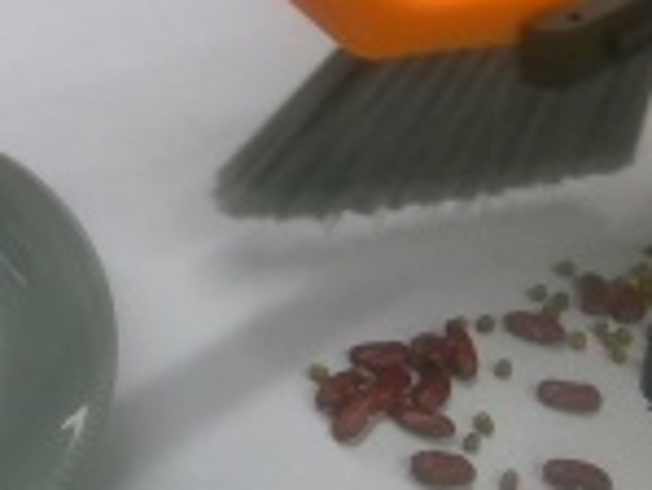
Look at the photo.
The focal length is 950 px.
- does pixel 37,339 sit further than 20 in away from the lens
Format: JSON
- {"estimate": false}
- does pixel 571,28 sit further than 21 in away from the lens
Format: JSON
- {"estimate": false}
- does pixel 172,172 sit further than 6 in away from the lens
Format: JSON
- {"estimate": true}
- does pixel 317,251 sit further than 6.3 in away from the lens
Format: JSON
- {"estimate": true}
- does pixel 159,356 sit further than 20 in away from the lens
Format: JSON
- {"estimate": false}
